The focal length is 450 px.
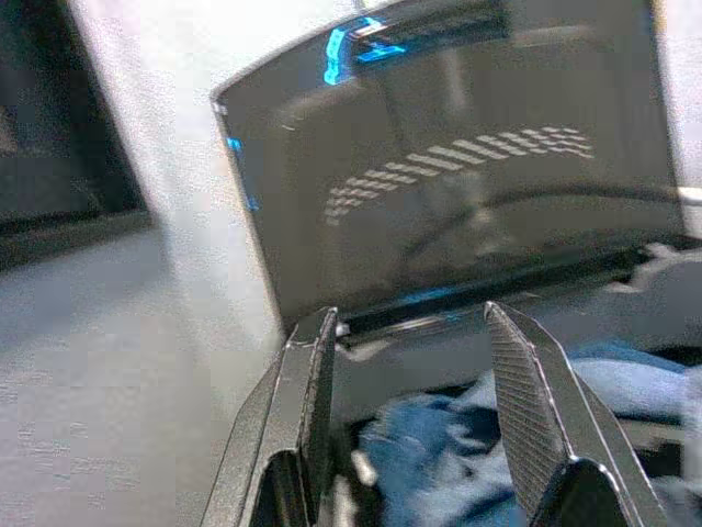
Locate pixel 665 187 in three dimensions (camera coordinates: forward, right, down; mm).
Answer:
(437, 308, -73)

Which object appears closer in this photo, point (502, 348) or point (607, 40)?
point (502, 348)

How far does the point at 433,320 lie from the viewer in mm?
449

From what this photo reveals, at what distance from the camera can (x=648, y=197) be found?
1.447ft

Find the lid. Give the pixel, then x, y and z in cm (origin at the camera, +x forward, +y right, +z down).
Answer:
(461, 165), at (44.8, 10.8, -9.6)

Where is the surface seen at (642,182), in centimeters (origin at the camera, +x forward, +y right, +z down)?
(44.0, 28.7, -7.8)

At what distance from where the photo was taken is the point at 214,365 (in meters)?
0.645

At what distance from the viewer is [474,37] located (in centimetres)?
41.6

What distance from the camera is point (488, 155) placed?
0.445 m

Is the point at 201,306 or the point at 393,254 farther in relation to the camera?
the point at 201,306

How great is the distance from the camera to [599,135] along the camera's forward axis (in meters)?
0.437

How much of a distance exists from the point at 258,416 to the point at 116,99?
0.597 metres

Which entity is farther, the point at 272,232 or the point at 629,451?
the point at 272,232

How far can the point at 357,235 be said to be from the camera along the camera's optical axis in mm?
462

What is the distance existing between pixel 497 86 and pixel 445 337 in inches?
9.84

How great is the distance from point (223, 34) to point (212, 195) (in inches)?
7.78

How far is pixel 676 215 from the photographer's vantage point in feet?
1.439
